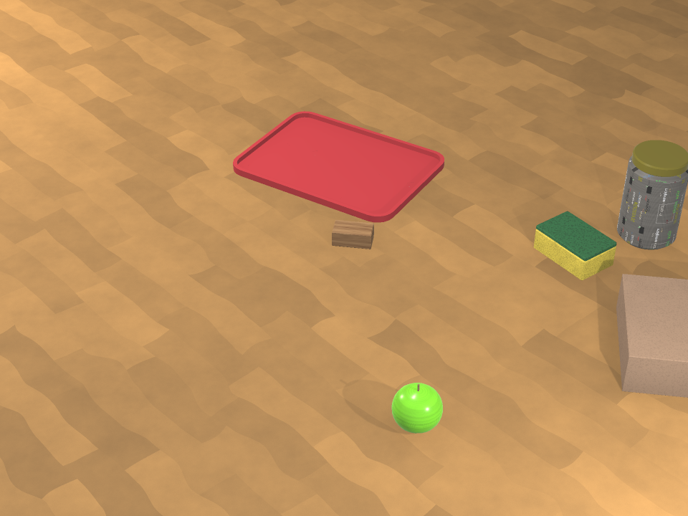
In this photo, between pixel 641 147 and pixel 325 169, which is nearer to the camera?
pixel 641 147

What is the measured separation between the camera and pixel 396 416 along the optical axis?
1.42 metres

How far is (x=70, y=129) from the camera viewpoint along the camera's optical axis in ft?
6.58

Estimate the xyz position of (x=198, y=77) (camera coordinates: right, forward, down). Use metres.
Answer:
(-0.263, 2.154, -0.325)

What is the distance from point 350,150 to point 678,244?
54.0cm

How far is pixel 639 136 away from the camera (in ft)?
6.56

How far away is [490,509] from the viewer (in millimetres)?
1345

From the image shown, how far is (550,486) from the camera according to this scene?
137.3 centimetres

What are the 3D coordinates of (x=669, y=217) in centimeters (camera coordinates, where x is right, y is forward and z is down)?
(46.4, 170.6, -5.8)

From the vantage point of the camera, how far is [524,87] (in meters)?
2.13

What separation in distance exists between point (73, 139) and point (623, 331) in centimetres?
96.6

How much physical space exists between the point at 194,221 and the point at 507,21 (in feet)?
2.88

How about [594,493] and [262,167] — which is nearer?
[594,493]

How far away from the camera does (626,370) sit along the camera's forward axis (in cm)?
148.2

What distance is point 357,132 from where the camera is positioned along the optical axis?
199.7 cm

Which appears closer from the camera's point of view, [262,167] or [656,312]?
[656,312]

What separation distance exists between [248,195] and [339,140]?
21.2 cm
